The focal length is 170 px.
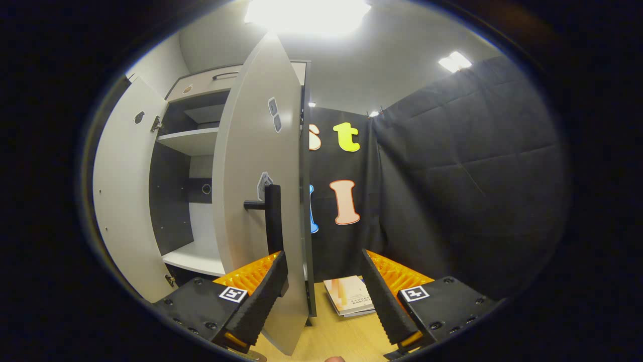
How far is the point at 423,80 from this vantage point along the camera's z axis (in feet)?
2.676

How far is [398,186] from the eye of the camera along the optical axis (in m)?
0.907

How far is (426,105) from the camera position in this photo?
69.6 centimetres

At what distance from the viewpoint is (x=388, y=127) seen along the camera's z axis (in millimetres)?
1003

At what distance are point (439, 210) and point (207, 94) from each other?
112.4 centimetres

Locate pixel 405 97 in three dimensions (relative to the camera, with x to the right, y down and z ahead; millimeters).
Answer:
(586, -689, 845)

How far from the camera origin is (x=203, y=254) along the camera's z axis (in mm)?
397

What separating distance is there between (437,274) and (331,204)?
2.608ft

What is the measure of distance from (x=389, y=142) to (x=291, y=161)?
2.959 ft

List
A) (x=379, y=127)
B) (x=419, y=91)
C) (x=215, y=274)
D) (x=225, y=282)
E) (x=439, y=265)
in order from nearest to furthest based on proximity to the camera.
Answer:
1. (x=225, y=282)
2. (x=215, y=274)
3. (x=439, y=265)
4. (x=419, y=91)
5. (x=379, y=127)

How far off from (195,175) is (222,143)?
0.579 metres

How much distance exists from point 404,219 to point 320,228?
0.494m

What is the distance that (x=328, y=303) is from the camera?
1.759ft

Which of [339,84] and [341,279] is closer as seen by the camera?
[341,279]

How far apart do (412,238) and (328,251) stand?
495mm

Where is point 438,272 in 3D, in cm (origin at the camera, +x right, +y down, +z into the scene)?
(62.8, 53.7, 54.8)

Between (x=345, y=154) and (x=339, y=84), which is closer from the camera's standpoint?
(x=345, y=154)

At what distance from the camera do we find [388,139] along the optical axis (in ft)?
3.280

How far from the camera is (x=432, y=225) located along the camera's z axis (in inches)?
26.03

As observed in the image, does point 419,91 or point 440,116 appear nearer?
point 440,116

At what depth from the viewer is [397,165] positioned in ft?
3.040

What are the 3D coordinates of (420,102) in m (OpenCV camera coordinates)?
(0.622, -0.584, 0.734)

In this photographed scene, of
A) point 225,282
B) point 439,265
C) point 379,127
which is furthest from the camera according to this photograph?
point 379,127
